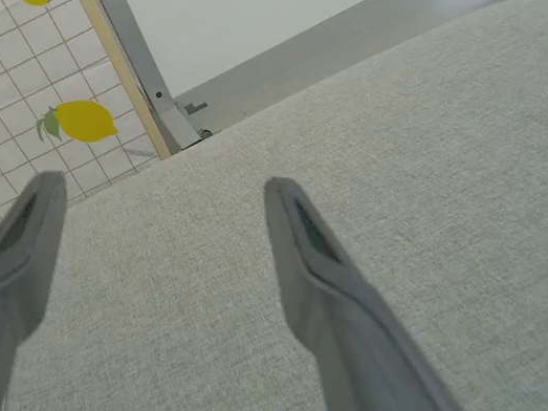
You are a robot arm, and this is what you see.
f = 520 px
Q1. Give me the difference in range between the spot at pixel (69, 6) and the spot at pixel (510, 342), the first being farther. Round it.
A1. ~47 cm

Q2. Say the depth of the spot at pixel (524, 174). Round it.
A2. ~25 cm

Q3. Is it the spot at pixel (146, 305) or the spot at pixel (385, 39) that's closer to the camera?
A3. the spot at pixel (146, 305)

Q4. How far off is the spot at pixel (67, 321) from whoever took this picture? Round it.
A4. ~25 cm

